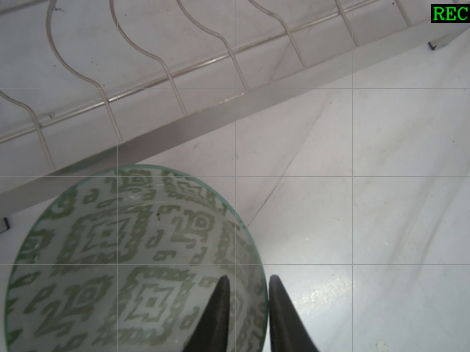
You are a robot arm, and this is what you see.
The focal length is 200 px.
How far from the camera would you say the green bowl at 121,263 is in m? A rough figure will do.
0.12
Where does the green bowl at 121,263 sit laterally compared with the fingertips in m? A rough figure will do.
left: 0.08
